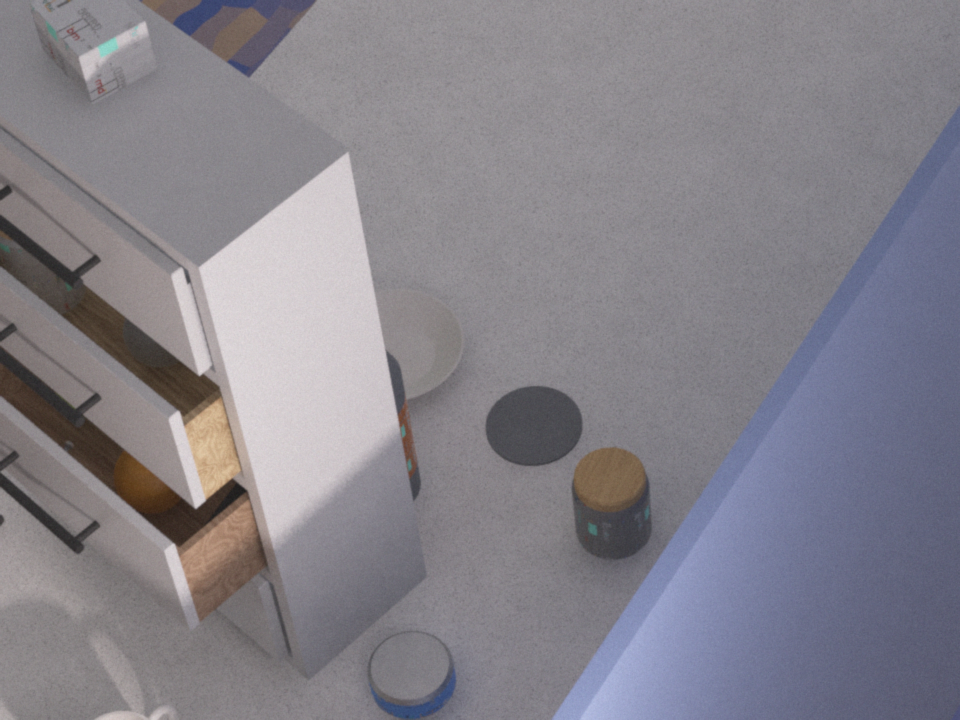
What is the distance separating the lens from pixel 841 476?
8.352 feet

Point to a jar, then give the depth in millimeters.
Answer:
[611,503], 2554 millimeters

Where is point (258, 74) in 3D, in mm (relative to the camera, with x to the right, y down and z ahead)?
(-266, -342, 3105)

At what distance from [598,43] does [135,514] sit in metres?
1.017

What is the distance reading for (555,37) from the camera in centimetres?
310.0

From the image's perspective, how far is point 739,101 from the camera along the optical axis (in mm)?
3009

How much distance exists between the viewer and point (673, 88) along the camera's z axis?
3.031 metres

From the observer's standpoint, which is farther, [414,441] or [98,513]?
[414,441]

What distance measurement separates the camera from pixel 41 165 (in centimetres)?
218.9

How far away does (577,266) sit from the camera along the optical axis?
2.876 m

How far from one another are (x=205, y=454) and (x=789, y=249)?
853mm

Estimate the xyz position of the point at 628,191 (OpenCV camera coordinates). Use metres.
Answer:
(0.168, -0.191, 2.938)

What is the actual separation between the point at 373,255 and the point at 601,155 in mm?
292

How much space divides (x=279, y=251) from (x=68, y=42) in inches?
9.90

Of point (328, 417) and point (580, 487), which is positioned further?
point (580, 487)

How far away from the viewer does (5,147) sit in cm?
220.7

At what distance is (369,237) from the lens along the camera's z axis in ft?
9.609

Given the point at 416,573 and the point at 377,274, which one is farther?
the point at 377,274
